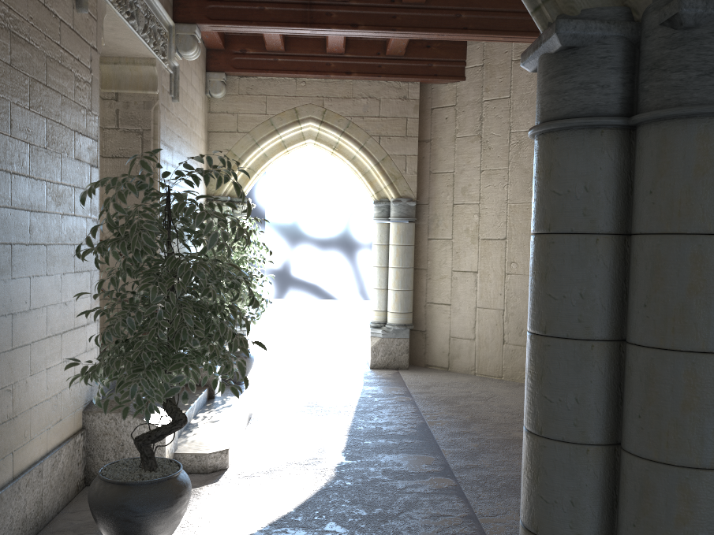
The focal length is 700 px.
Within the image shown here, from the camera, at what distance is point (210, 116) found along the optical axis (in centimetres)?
707

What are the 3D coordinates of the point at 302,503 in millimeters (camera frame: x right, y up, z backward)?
(-264, -1147, -3348)

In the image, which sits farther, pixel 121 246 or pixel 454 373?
pixel 454 373

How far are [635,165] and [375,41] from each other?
587 centimetres

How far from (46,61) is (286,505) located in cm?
228

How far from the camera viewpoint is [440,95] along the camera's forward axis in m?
7.23

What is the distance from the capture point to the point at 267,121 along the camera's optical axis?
709cm

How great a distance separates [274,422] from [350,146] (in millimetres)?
3321

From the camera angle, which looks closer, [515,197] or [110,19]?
[110,19]

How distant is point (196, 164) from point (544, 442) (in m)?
5.42

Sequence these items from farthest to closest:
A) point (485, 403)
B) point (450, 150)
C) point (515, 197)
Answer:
point (450, 150), point (515, 197), point (485, 403)

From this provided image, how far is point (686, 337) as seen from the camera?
4.51 feet

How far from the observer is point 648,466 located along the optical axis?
55.9 inches

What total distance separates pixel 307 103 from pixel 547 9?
5.72 m

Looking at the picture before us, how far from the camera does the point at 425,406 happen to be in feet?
18.1

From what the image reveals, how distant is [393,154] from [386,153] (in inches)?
2.9

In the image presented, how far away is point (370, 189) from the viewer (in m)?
7.35

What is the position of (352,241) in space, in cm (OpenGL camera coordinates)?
(-6, 33, -903)

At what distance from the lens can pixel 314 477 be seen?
147 inches

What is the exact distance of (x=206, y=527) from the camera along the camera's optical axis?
304cm

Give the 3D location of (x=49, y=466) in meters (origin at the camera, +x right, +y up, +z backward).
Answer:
(-1.35, -0.87, -3.05)

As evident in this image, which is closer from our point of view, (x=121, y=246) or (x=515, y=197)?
(x=121, y=246)

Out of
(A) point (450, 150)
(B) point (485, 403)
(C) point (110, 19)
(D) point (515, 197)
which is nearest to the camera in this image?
(C) point (110, 19)
